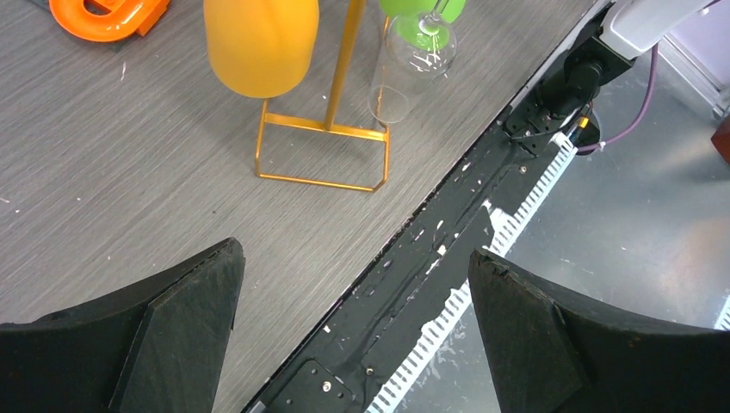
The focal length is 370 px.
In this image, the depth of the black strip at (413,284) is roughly 47.1cm.
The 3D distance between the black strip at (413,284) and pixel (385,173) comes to 14.6cm.
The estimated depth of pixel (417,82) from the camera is 31.0cm.
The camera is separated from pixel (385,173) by 43.9cm.
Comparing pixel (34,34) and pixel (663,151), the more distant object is pixel (663,151).
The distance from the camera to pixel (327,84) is 49.8cm.
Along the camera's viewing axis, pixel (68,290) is 38.2cm out.
